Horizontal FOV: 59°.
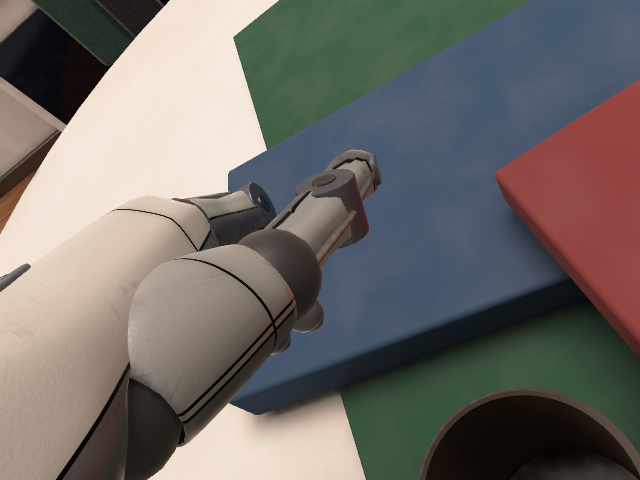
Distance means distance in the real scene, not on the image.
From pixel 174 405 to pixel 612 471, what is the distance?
248 mm

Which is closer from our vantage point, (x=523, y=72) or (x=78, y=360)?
(x=78, y=360)

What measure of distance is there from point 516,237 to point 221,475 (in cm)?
25.9

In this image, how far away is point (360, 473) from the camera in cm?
34.3

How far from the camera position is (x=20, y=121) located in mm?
2798

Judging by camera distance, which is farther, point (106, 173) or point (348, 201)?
point (106, 173)

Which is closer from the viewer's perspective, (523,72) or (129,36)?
(523,72)

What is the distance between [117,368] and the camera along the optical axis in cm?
8.9

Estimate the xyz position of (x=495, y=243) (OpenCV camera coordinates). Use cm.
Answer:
(10.1, 0.2, 32.4)

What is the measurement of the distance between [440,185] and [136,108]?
55.2cm

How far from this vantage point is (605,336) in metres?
0.301

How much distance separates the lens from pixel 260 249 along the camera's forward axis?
0.121 meters

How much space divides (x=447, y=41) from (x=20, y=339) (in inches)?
18.61

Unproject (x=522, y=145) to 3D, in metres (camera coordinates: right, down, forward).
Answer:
(0.125, -0.058, 0.347)

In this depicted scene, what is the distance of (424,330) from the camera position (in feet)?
1.061

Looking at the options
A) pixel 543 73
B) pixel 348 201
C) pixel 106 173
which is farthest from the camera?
pixel 106 173

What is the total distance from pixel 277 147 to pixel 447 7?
0.202 meters

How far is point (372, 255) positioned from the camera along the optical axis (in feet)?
1.212

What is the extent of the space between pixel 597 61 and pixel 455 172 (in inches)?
4.24

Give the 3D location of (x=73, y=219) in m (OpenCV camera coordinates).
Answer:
(-0.315, -0.026, 0.720)

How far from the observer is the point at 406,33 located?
1.719ft

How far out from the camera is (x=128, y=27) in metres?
2.036

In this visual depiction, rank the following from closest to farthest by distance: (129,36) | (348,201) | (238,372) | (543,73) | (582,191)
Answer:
(238,372)
(348,201)
(582,191)
(543,73)
(129,36)
